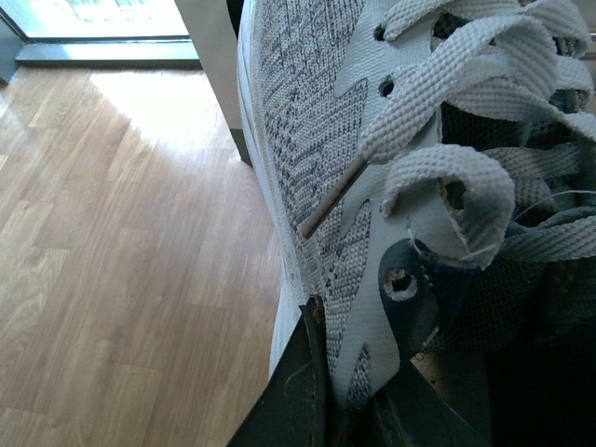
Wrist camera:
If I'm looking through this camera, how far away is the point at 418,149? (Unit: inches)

2.6

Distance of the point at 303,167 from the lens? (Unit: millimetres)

92

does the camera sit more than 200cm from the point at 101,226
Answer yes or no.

no

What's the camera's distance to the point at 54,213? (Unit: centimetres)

81.9

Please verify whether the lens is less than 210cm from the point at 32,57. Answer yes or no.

yes

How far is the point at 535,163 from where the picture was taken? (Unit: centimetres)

8.7

